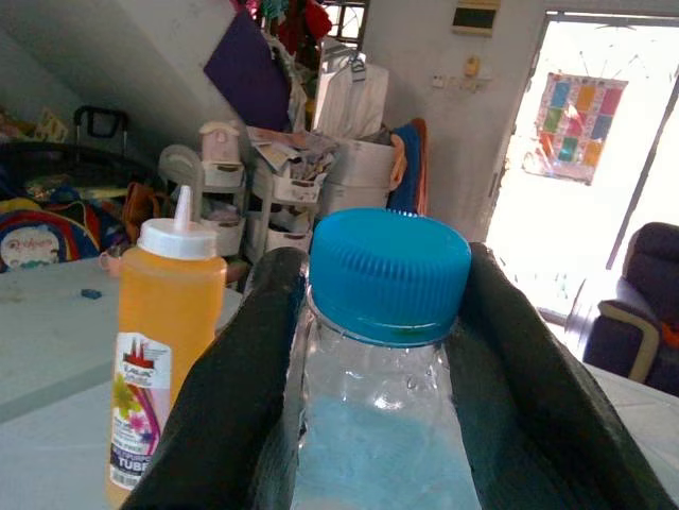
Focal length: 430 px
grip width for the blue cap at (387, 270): 2.8 cm
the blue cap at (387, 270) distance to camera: 6.9 cm
